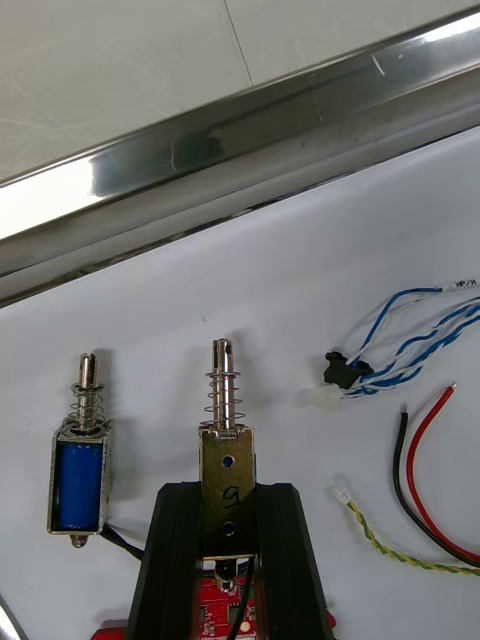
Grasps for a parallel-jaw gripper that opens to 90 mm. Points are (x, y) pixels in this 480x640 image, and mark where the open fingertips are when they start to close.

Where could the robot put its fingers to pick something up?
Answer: [[24, 440], [150, 448]]

